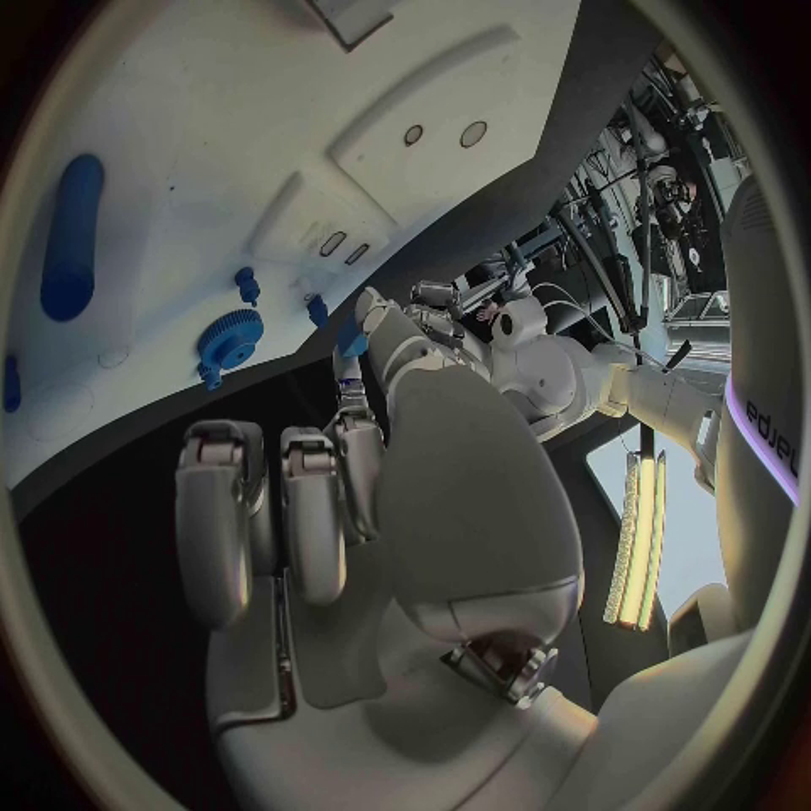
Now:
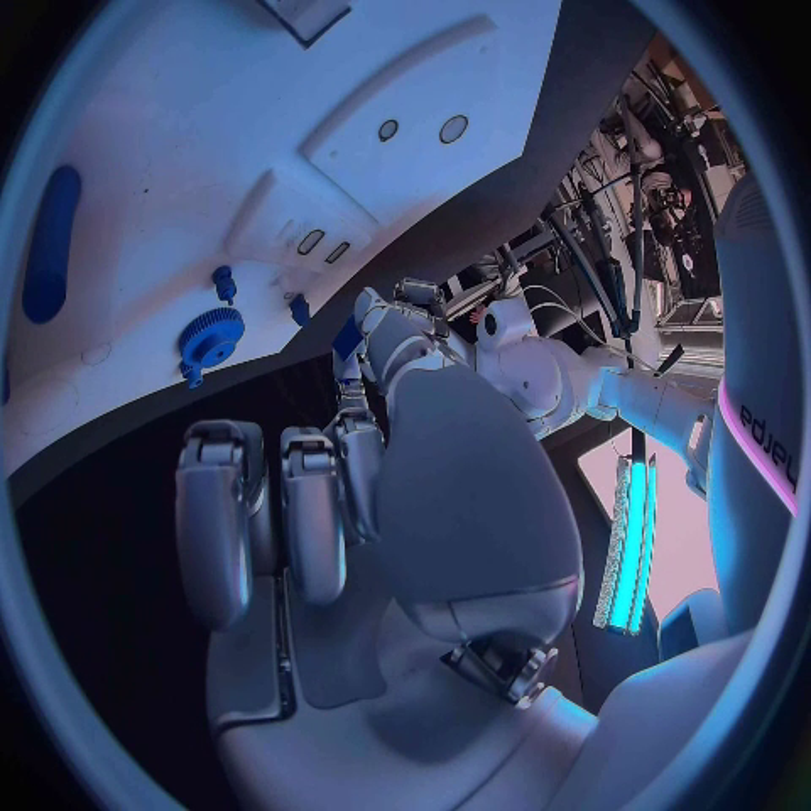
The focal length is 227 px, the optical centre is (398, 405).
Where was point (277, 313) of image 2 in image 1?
[296, 314]
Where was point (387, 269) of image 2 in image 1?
[400, 270]
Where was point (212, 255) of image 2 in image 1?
[235, 257]
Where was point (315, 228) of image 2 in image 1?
[337, 230]
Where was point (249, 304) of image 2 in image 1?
[269, 306]
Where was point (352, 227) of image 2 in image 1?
[372, 229]
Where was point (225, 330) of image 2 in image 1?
[245, 331]
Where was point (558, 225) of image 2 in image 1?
[566, 222]
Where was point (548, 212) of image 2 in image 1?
[556, 209]
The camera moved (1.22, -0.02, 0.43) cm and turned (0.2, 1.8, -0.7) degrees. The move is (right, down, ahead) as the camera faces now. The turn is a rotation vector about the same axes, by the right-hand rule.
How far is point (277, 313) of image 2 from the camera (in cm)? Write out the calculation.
In image 1: (296, 314)
Lens distortion: too large to triangulate
Estimated depth ≈ 22.3 cm
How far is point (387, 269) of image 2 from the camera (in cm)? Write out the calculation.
In image 1: (400, 270)
Lens distortion: too large to triangulate
Estimated depth ≈ 30.3 cm
